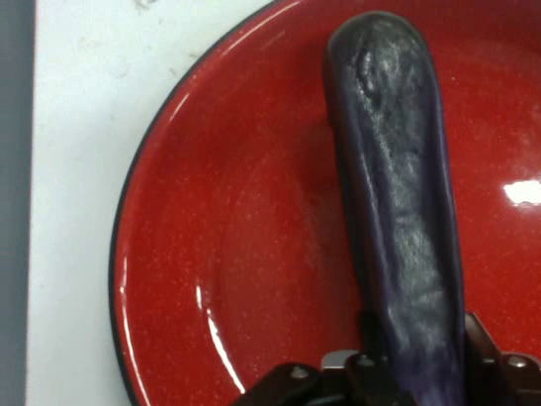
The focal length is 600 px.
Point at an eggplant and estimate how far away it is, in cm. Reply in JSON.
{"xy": [379, 73], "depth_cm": 18.2}
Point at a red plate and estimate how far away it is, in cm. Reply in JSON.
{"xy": [231, 279], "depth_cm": 25.4}
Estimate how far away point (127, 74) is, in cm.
29.4
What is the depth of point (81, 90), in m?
0.294
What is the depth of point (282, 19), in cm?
24.6
